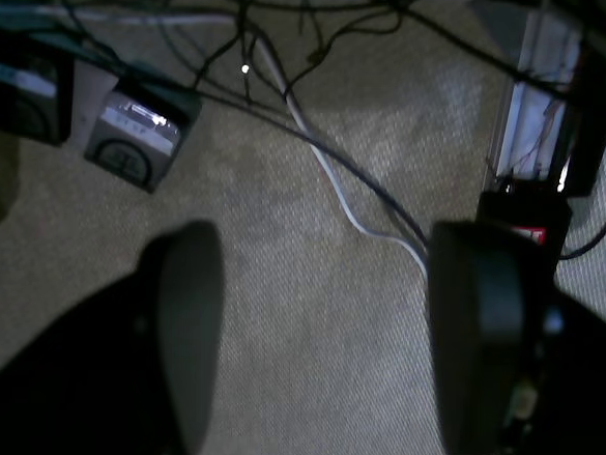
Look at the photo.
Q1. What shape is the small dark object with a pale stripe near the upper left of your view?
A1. It is boxy, like a small cube.

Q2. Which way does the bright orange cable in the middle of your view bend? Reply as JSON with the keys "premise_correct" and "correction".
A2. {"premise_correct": false, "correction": "The cable in the middle is pale grey or whitish, not bright orange; it curves down and to the right."}

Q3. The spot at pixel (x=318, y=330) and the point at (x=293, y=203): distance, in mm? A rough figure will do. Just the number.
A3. 181

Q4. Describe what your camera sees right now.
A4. I'm looking at a greyish-brown, textured surface with several thin cables running across it. Small dark box-like objects sit at the upper left, and a dark object with a pale, shiny panel is at the right edge. Two blurry dark shapes, probably my gripper's fingers, fill the lower left and lower right.

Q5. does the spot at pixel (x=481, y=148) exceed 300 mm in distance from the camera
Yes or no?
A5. Yes

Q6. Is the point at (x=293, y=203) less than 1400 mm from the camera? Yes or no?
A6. Yes

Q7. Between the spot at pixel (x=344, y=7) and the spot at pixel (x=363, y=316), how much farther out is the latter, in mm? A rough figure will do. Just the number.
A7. 160

